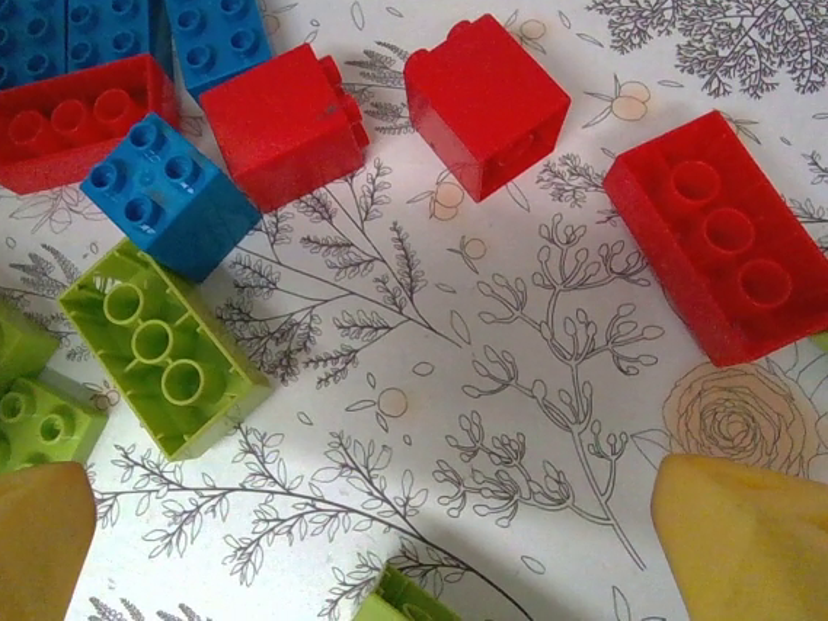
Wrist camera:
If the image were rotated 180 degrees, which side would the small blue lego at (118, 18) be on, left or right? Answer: right
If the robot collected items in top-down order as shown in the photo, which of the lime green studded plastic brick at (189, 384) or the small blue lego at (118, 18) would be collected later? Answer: the lime green studded plastic brick
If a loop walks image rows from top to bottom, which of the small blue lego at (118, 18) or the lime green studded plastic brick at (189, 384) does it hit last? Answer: the lime green studded plastic brick
